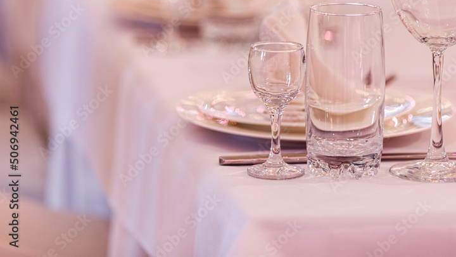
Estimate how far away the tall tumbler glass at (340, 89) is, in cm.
173.2
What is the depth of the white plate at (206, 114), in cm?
185.6
